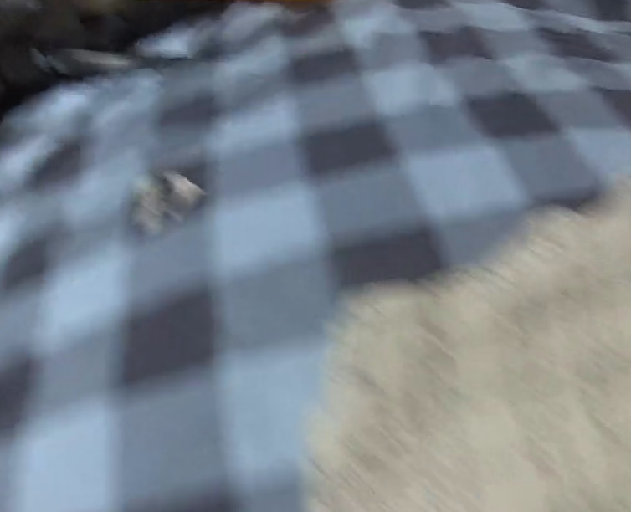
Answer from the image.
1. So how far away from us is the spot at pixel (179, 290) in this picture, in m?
0.358 m.
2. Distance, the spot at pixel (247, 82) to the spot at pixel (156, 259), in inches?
9.9 in.
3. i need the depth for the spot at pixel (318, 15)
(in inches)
24.8 in.
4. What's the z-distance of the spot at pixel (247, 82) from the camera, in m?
0.542 m.
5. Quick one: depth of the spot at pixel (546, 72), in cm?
49.5 cm.
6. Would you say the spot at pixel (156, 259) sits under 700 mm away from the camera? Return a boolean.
True
